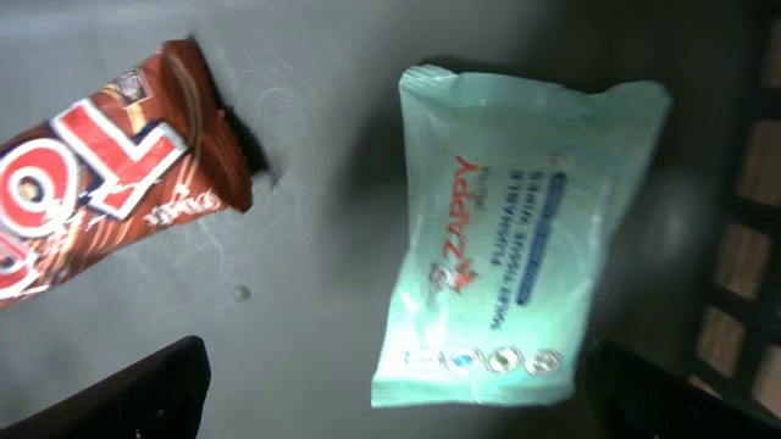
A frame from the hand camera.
Prompt: If the frame were rotated by two half-turns, where would the red snack packet located at 128,166 sit relative to the pale teal plastic wipes packet located at 530,150, right or left?
Response: Left.

Prompt: If this photo were rotated 90 degrees counterclockwise, would the pale teal plastic wipes packet located at 530,150 be above or below the red snack packet located at 128,166?
Response: Above.

